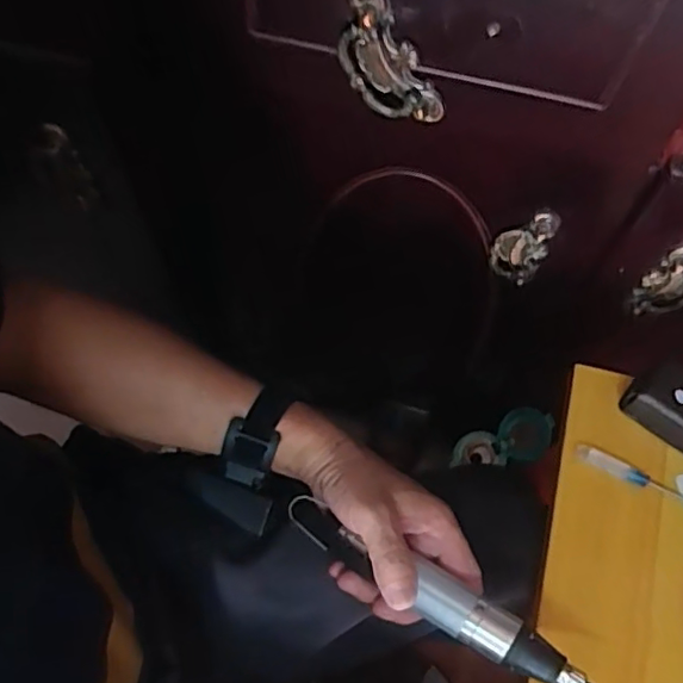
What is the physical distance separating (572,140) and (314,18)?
0.17 metres

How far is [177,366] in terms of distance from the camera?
445 mm

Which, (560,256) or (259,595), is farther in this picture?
(560,256)

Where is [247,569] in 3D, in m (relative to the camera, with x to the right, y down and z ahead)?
(-0.070, 0.170, 0.482)

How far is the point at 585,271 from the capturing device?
1.797 ft

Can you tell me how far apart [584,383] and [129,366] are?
33.7 centimetres

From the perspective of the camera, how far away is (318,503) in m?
0.46

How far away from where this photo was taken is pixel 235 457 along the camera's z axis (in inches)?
18.27

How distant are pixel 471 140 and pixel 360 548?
10.81 inches

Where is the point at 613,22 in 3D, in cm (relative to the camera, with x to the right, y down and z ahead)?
(13.0, -15.1, 35.2)

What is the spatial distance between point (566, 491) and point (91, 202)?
0.42 m

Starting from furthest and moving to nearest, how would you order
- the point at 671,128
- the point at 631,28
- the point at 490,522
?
the point at 490,522
the point at 671,128
the point at 631,28

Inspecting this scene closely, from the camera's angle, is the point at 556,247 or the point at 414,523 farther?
the point at 556,247

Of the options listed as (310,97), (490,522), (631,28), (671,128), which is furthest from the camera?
(490,522)

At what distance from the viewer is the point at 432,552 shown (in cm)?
43.5

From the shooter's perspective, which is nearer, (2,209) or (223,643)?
(223,643)

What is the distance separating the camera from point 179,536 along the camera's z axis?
475 mm

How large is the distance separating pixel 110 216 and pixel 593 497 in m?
0.43

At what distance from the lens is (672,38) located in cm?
35.5

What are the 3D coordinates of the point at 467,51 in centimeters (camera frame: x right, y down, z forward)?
(6.7, -15.3, 38.7)

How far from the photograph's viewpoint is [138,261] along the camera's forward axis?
620mm

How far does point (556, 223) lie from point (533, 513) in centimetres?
21.2

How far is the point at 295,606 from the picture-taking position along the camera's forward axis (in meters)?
0.49
